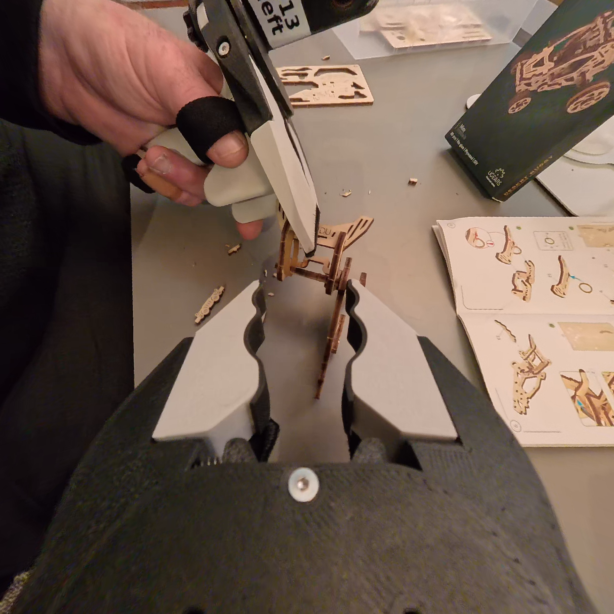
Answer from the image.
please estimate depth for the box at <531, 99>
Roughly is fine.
~0.21 m.

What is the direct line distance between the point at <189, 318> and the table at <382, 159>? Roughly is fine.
~0.25 m.

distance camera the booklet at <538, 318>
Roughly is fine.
~0.19 m.

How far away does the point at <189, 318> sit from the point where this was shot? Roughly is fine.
~0.19 m.

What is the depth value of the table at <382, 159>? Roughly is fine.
~0.27 m.

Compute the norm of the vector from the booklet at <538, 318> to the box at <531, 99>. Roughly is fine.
~0.18 m.

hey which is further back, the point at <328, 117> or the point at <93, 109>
The point at <328, 117>.

